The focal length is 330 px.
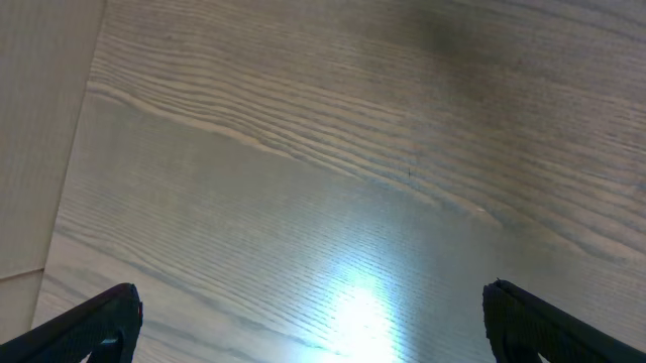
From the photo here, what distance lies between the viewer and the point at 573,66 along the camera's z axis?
296 millimetres

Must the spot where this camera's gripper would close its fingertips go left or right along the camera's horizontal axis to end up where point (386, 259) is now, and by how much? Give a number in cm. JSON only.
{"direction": "right", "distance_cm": 6.3}

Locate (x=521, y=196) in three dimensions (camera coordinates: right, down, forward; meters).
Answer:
(0.186, 0.013, 0.308)

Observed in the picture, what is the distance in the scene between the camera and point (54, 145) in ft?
1.34

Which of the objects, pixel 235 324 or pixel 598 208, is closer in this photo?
pixel 598 208

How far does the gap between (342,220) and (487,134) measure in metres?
0.17

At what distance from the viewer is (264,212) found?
36.6 cm

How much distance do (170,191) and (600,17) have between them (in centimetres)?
47.2

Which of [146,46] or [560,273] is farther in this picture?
[146,46]

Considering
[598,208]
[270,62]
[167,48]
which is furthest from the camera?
[167,48]

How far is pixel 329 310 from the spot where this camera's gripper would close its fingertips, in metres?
0.28

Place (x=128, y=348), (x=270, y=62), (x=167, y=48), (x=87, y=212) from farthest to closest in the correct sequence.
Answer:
(x=87, y=212) → (x=167, y=48) → (x=270, y=62) → (x=128, y=348)

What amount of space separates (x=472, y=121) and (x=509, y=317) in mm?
278

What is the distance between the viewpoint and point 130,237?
408mm

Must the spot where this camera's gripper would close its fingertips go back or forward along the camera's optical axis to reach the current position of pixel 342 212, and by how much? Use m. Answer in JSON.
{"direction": "forward", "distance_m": 0.252}

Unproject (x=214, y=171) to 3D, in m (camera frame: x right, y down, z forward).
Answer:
(-0.128, -0.012, 0.379)

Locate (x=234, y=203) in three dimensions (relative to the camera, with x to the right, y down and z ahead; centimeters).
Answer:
(-10.4, 2.4, 37.4)

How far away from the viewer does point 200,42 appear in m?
0.38

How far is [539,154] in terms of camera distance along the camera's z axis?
30.4 cm

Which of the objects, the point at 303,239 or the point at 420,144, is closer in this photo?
the point at 420,144

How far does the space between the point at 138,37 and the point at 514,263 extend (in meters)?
0.49

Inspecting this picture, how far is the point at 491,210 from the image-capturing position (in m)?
0.32

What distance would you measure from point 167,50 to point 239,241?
24.4cm

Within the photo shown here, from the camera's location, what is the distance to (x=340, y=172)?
34.7cm

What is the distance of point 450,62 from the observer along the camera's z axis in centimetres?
32.0

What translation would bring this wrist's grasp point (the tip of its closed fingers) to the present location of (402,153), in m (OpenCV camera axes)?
(0.079, -0.063, 0.237)

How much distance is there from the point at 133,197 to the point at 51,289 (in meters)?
0.19
